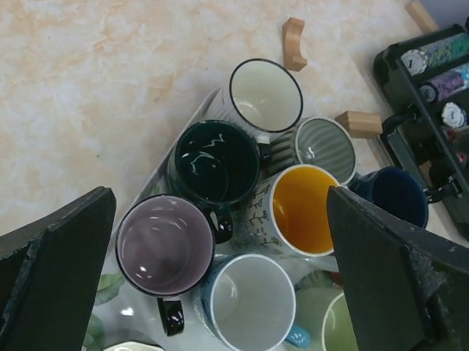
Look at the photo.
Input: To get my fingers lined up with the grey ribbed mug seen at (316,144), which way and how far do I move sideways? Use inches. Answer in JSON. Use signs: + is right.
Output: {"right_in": 4.9}
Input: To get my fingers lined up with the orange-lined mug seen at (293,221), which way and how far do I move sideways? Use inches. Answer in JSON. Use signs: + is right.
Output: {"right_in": 3.1}
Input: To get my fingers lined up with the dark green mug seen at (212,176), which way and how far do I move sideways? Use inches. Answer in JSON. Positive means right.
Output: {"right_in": -0.4}
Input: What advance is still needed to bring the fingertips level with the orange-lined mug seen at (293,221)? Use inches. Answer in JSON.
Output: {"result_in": 4.7}
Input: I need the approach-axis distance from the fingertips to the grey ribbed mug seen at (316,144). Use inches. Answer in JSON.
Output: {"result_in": 9.1}
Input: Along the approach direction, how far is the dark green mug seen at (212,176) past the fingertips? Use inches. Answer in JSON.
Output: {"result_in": 7.1}
